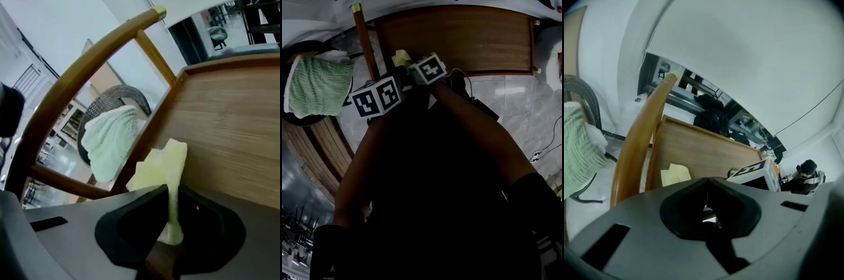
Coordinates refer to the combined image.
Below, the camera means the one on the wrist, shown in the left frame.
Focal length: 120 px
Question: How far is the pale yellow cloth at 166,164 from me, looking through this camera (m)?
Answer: Roughly 0.114 m.

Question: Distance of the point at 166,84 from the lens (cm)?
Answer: Roughly 53.8 cm.

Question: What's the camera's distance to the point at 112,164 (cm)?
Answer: Roughly 54.2 cm.

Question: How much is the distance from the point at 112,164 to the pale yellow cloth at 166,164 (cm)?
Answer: Roughly 46.2 cm.

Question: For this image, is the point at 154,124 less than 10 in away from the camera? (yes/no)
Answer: Yes.

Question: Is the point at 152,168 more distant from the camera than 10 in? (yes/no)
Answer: No.

